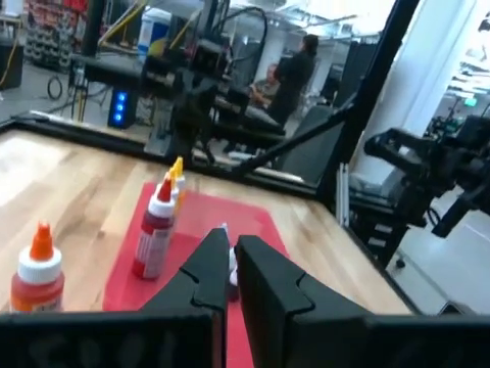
1. Which way do you shift the gripper sideways to widen the gap between it and the orange-capped food coloring bottle at pixel (x=38, y=279)?
right
2. For a robot that picked up the red bottle at pixel (x=158, y=215), which way would it carry it to reach the orange-capped food coloring bottle at pixel (x=38, y=279), left or right in the frame?
left
3. Is the red tray at pixel (x=208, y=211) outside the sphere of radius 90 centimeters centered on the gripper fingertips? (yes/no)
no
4. In the frame, which way do you look from the orange-capped food coloring bottle at pixel (x=38, y=279) to find the red tray at pixel (x=208, y=211): down or up?
up
